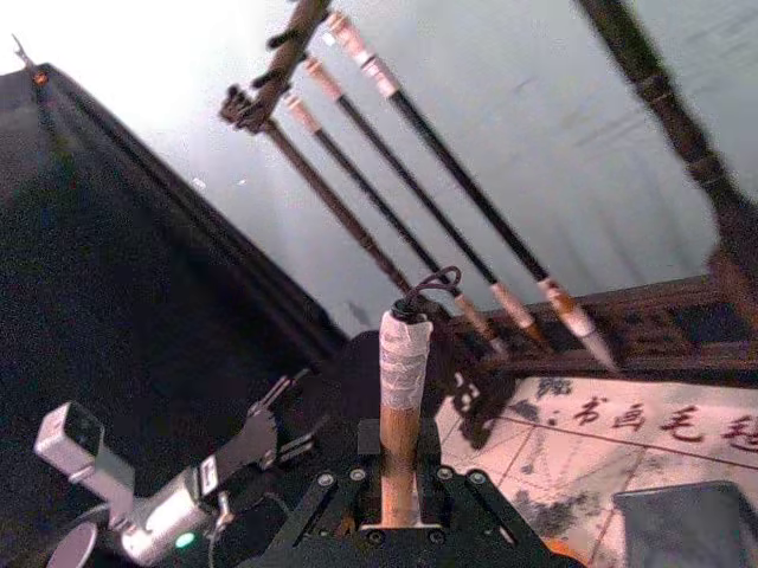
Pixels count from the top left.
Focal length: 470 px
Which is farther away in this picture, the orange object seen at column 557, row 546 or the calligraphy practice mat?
calligraphy practice mat
